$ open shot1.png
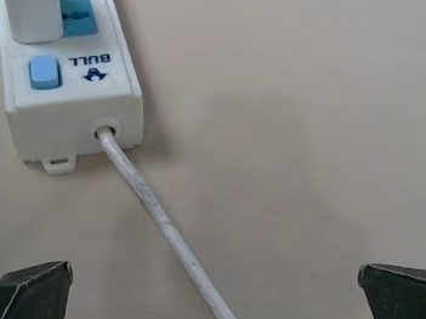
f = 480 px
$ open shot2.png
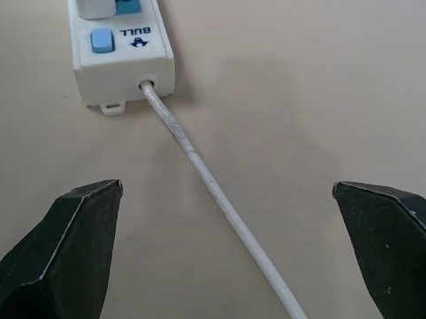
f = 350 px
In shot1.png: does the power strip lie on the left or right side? left
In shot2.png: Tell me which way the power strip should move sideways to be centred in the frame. right
